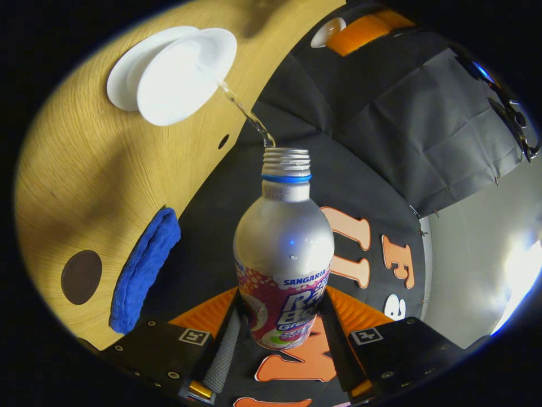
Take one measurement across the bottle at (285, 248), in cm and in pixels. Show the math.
Actual size ≈ 5.0 cm
Edge pixels: (233, 248), (333, 248)
Size in the image = 333 - 233 = 100 px
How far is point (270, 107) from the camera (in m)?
0.655
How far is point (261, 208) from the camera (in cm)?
8.8
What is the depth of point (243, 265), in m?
0.085
